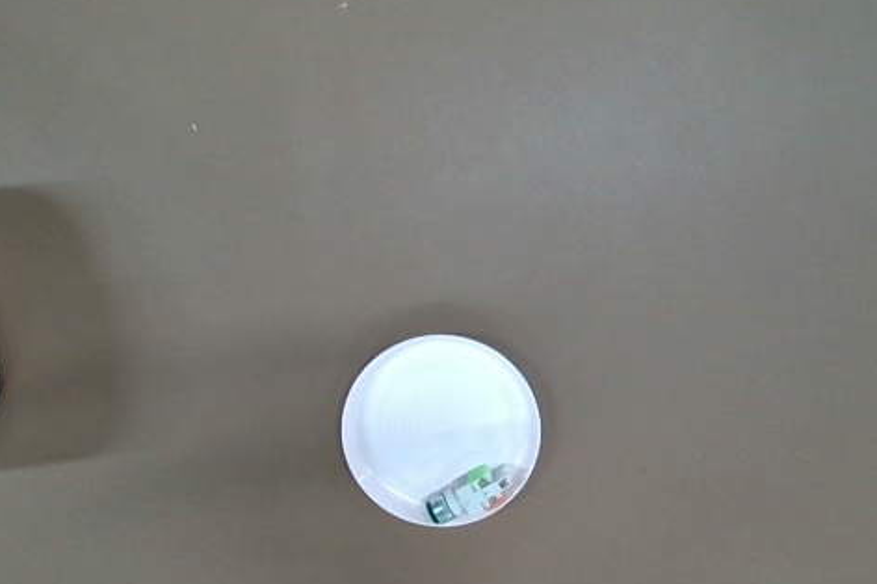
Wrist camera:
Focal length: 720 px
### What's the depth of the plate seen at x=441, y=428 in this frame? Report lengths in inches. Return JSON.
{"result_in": 26.7}

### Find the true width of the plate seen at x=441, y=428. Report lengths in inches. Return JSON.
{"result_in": 7.2}

